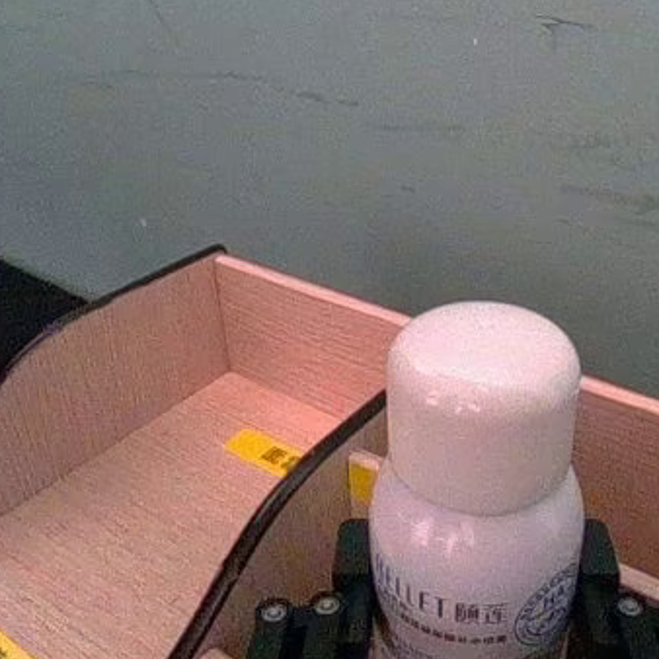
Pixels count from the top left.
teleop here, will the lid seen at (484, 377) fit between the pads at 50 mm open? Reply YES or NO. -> YES
